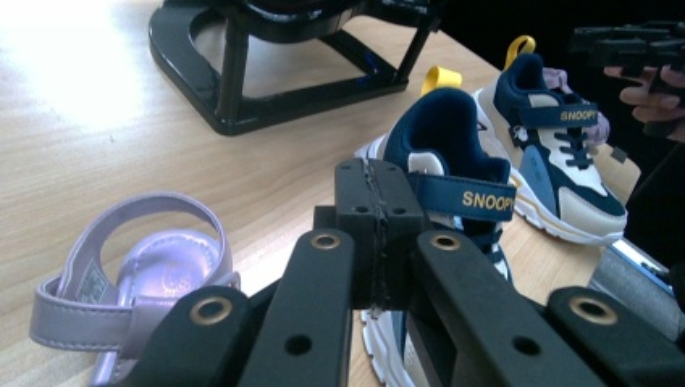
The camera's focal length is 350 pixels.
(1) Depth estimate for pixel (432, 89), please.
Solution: Around 24.2 cm
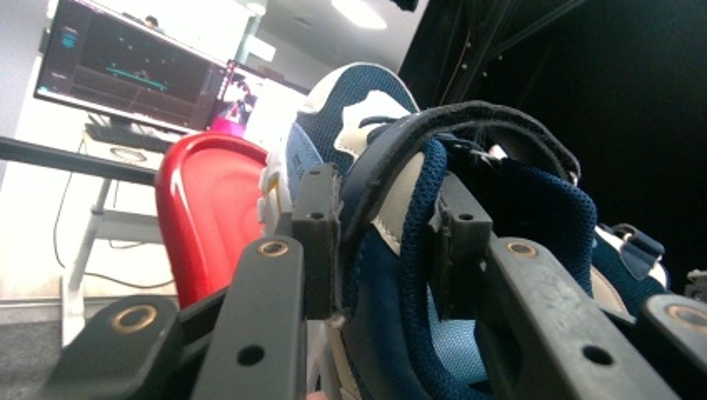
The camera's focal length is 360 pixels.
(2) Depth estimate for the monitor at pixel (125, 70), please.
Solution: Around 132.4 cm
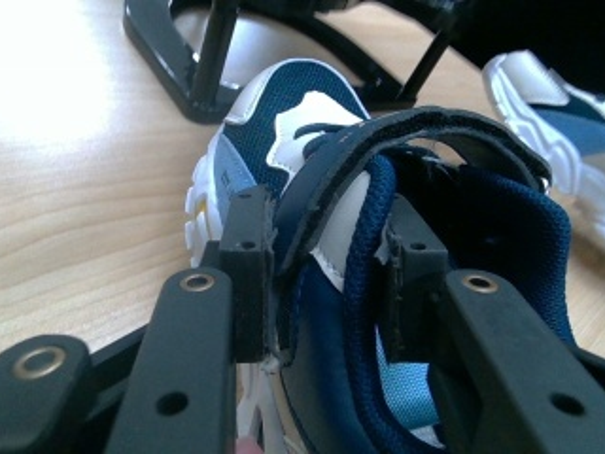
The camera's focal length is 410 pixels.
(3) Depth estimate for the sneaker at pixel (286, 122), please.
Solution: Around 16.0 cm
